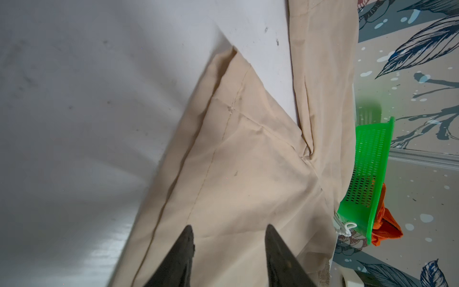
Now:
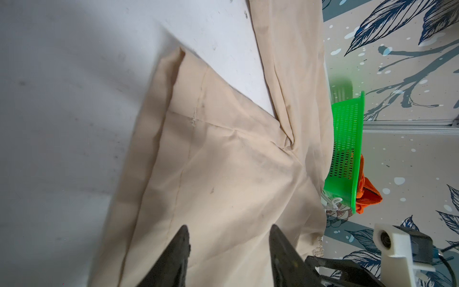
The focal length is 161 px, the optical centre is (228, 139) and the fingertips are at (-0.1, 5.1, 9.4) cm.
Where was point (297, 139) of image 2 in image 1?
[317, 150]
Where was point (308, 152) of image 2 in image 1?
[325, 168]
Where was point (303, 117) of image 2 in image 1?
[325, 130]
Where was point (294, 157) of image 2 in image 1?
[311, 168]
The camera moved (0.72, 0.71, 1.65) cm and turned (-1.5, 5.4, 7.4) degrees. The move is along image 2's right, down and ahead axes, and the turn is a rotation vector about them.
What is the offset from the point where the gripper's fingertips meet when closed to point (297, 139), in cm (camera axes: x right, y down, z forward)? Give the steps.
In image 1: (317, 150)
Lens distortion: small
Corrected for the turn = (317, 150) rotated by (1.5, -5.4, -7.4) degrees = (298, 135)
Disparity in y = 135 - 139 = -4 px, too small to triangulate
Depth by eye ≈ 23.7 cm
Right of the camera = (x - centre x) × depth / focal length = (297 - 228) × 23.7 / 161 = 10.2 cm
Down from the camera = (y - centre y) × depth / focal length = (139 - 139) × 23.7 / 161 = 0.0 cm
From the fingertips = (right, down, depth) - fingertips = (10.2, 0.0, 23.7) - (-0.1, 5.1, 9.4) = (10.3, -5.1, 14.3) cm
Between the fingers? no
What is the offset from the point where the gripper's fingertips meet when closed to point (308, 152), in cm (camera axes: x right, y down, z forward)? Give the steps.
In image 1: (325, 168)
Lens distortion: small
Corrected for the turn = (325, 168) rotated by (1.5, -5.4, -7.4) degrees = (308, 151)
Disparity in y = 151 - 152 = -1 px, too small to triangulate
Depth by eye ≈ 30.7 cm
Right of the camera ≈ 15.1 cm
Down from the camera ≈ 2.3 cm
From the fingertips = (right, down, depth) - fingertips = (15.1, 2.3, 30.7) - (-0.1, 5.1, 9.4) = (15.2, -2.8, 21.3) cm
Between the fingers? no
